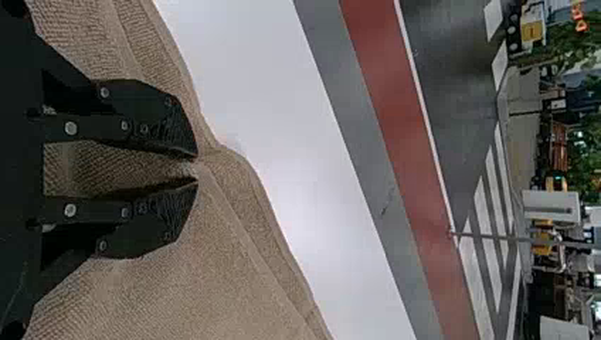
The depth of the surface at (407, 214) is 242.8 centimetres.
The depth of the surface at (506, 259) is 561.7 centimetres.
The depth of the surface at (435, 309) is 281.9 centimetres.
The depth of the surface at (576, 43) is 641.0 centimetres.
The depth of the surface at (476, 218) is 412.8 centimetres.
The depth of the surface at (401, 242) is 231.8 centimetres.
